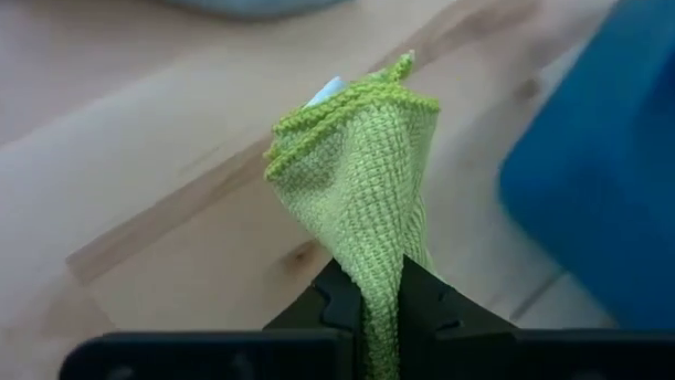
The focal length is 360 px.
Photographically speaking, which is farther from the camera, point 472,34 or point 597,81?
point 472,34

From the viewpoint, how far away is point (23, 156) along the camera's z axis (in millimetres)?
121

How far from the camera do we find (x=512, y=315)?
6.23 inches

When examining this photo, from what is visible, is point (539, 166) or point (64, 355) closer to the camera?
point (64, 355)

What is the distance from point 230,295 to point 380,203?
7.6 cm

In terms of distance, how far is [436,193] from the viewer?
0.515 feet

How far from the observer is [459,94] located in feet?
0.55

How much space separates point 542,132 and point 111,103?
0.17m

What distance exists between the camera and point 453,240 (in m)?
0.16

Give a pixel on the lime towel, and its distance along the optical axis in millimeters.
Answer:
(365, 181), 87 millimeters

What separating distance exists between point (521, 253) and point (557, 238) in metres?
0.02

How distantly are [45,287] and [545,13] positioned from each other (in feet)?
0.82

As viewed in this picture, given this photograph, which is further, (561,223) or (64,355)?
(561,223)

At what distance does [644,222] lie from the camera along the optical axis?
0.393ft

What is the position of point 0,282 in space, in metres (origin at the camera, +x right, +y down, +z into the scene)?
(-0.109, 0.030, 0.114)

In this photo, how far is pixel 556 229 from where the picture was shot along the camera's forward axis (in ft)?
0.47

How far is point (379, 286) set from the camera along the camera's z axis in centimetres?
7.8

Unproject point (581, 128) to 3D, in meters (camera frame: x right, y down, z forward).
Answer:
(0.086, -0.022, 0.126)
